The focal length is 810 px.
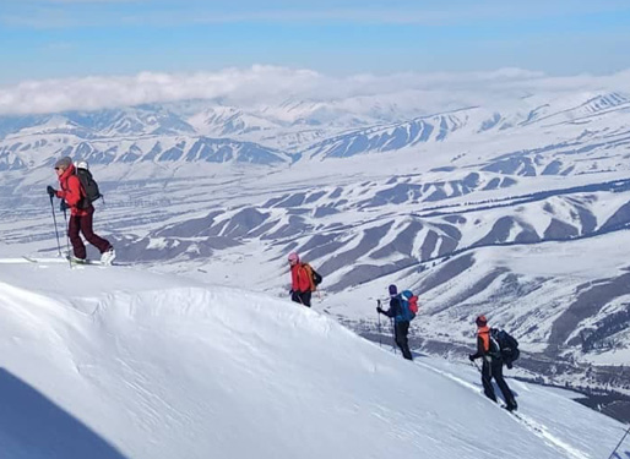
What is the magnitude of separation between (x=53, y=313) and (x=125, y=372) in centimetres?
244

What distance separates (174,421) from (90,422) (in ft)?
4.99

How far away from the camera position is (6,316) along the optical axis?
1632 cm

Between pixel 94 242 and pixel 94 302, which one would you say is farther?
pixel 94 242

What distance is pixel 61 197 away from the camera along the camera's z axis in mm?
20091

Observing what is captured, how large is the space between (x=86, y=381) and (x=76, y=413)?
126 cm

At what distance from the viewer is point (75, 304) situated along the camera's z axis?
685 inches

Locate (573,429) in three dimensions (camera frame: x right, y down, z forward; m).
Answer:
(7.15, 5.53, 22.30)

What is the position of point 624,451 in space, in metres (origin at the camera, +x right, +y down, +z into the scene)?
(8.27, 5.93, 21.46)

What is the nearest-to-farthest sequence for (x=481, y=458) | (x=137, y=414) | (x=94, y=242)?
(x=137, y=414), (x=481, y=458), (x=94, y=242)

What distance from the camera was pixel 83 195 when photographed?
65.4 feet

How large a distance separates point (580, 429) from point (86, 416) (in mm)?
14778

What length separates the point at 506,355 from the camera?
2074cm

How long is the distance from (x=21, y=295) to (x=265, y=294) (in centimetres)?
667

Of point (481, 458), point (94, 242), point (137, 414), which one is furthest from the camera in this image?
point (94, 242)

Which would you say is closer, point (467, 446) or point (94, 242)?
point (467, 446)

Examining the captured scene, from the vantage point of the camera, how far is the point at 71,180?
19795 mm

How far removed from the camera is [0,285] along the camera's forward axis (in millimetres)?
17417

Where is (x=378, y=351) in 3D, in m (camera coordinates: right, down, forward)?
(1.65, 3.18, 21.06)

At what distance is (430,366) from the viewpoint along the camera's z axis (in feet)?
84.2

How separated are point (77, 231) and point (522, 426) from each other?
12312 millimetres

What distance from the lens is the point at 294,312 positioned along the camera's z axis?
67.3ft
